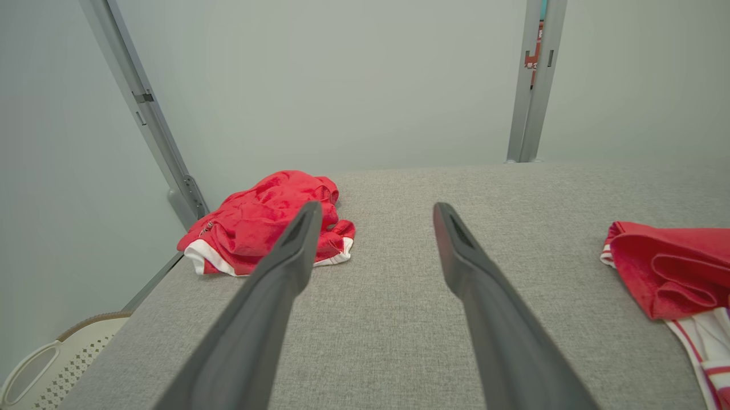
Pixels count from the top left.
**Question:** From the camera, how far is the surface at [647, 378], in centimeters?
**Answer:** About 16 cm.

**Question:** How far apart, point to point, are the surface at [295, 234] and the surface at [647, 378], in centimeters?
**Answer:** It's about 24 cm.

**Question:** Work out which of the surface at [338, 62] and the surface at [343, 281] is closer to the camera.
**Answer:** Going with the surface at [343, 281].

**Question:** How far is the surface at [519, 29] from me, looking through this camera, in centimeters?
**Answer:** Roughly 58 cm from the viewpoint.

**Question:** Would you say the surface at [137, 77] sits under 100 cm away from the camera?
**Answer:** Yes

